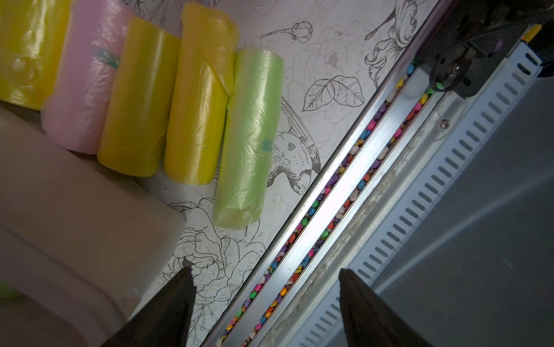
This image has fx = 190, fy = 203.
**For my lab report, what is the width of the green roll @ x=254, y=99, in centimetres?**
4.6 centimetres.

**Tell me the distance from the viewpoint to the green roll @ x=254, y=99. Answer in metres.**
0.169 metres.

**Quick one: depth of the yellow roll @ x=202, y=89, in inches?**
6.5 inches.

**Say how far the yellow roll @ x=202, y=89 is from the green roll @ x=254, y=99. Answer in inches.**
1.8 inches.

